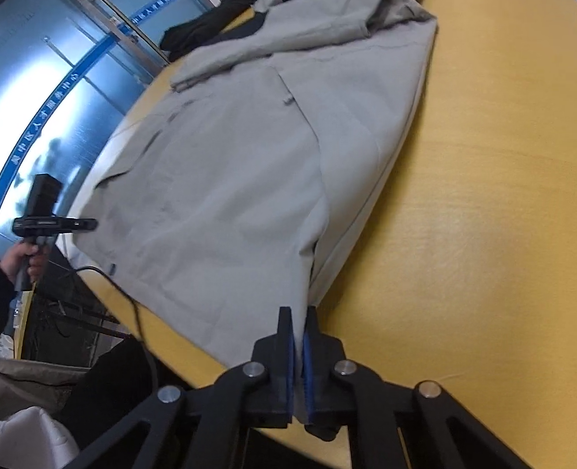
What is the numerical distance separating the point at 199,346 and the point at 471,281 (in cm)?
18.1

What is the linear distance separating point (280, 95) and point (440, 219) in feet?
0.672

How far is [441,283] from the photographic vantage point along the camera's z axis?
0.125m

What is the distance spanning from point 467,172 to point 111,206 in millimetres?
438

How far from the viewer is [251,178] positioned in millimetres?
214

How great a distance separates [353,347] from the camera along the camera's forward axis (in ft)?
0.441

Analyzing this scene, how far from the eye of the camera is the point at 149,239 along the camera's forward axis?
255mm

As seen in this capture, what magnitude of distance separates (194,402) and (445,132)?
8.12 inches

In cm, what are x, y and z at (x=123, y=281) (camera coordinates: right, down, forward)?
(-18.3, 5.0, 25.8)

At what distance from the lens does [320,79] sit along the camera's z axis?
238 mm

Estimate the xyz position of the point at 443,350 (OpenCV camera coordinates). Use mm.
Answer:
(77, 57, 111)

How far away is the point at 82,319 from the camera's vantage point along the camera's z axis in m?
1.265

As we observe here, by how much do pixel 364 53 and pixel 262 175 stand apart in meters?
0.179

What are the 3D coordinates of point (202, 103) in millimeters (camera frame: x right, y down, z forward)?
(-128, -196, 358)

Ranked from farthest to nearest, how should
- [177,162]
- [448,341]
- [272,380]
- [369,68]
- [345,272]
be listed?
[177,162] > [369,68] > [345,272] > [448,341] > [272,380]

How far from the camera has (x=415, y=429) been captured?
0.187ft

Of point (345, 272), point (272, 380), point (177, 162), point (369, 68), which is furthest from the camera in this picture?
point (177, 162)

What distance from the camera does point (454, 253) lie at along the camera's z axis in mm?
128

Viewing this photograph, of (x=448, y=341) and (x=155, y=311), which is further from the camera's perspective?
(x=155, y=311)

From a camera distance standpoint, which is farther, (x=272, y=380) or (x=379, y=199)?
(x=379, y=199)

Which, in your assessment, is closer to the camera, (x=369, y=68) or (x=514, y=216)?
(x=514, y=216)

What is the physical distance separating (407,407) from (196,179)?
0.261 m

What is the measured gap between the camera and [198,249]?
214 mm
